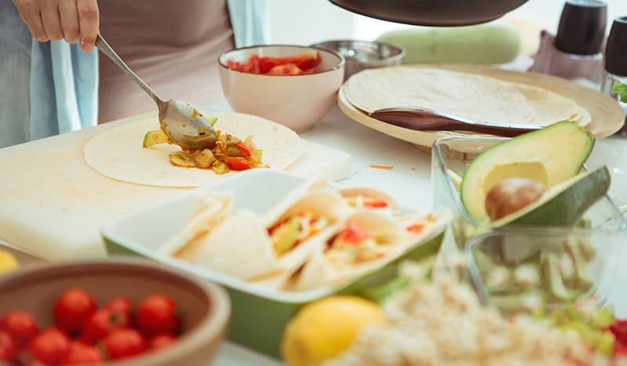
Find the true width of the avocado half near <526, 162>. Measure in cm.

8 centimetres

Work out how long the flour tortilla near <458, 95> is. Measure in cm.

26 centimetres

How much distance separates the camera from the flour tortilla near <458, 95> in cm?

129 centimetres

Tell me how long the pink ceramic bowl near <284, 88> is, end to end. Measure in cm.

13 centimetres

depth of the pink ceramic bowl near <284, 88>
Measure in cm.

124 centimetres

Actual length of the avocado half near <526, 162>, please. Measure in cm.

12 centimetres

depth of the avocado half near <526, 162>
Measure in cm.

95 centimetres

